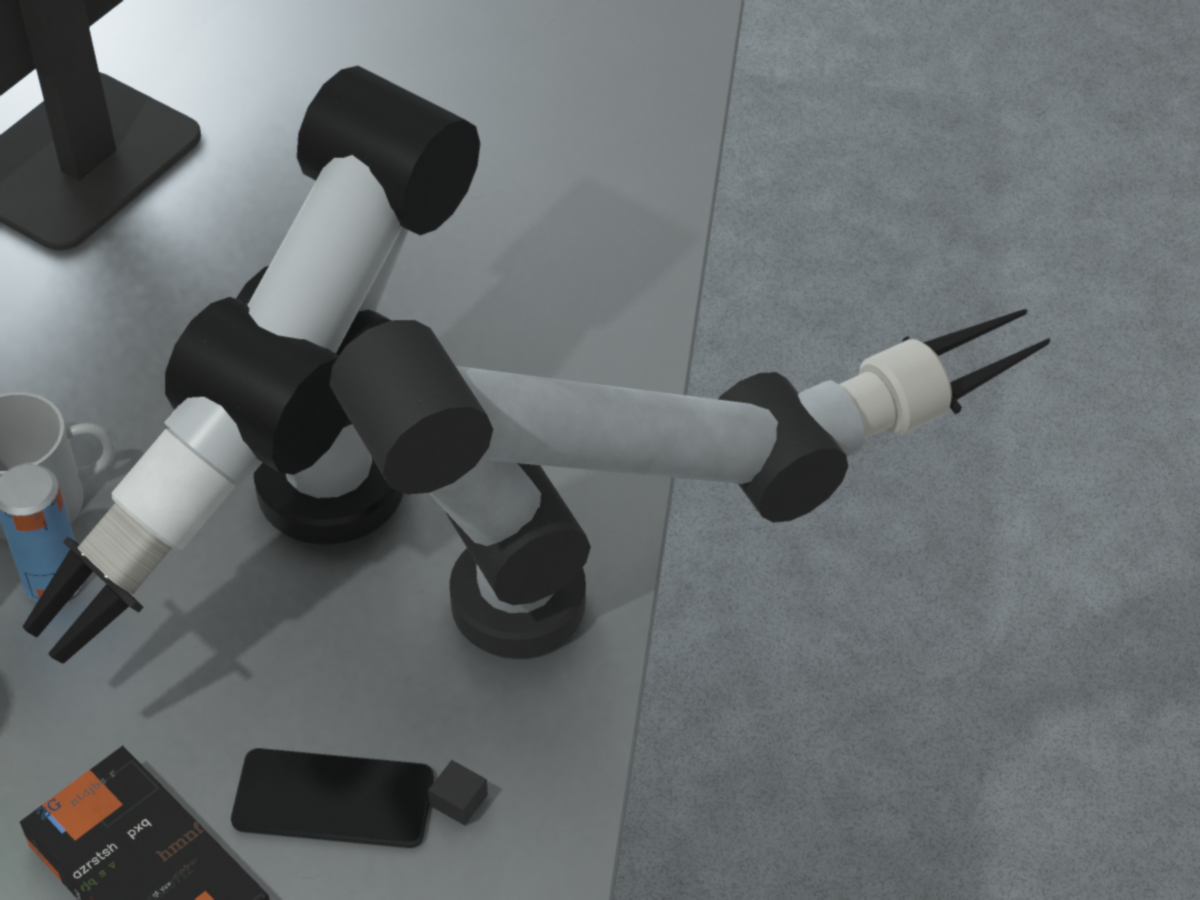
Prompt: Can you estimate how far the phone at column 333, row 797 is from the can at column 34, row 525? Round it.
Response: About 33cm

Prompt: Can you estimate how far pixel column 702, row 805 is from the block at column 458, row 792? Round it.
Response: About 98cm

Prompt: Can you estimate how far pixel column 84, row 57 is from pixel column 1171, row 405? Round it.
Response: About 166cm

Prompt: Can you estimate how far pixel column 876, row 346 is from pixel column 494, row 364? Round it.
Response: About 121cm

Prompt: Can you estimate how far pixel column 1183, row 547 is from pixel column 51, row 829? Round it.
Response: About 174cm

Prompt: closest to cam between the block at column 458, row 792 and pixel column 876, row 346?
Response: The block at column 458, row 792

